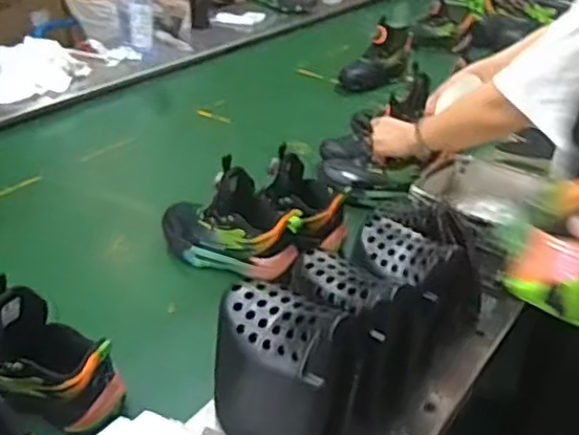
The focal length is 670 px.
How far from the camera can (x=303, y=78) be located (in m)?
1.630

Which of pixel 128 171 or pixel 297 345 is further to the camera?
pixel 128 171

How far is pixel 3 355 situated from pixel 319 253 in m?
0.343

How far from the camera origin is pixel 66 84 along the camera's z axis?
4.869ft

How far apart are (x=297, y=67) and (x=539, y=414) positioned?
973 mm

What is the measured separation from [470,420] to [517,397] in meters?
0.116

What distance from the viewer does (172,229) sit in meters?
1.035

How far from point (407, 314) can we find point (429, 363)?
0.164 metres

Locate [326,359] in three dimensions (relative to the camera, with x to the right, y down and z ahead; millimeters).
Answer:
(34, 129, 603)

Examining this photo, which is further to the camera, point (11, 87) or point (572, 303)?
point (11, 87)

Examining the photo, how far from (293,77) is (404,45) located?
0.934 feet

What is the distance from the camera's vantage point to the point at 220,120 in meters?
1.475

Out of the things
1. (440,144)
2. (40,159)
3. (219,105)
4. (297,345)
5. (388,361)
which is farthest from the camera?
(219,105)

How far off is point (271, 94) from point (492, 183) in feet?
2.143

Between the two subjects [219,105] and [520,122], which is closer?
[520,122]

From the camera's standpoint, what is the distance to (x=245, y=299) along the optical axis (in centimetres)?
66.3

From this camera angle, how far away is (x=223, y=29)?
188.4 centimetres

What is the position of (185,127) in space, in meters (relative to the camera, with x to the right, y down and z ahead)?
(-0.212, -0.185, 1.450)

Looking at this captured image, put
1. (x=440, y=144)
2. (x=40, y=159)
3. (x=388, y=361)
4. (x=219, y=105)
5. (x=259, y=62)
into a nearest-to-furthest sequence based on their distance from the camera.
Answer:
(x=388, y=361)
(x=440, y=144)
(x=40, y=159)
(x=219, y=105)
(x=259, y=62)

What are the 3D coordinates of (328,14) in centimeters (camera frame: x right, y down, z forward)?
(12.8, -62.9, 214.1)

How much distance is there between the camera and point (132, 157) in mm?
1367

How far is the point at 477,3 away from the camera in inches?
85.43

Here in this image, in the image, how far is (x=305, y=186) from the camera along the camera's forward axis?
3.414 feet
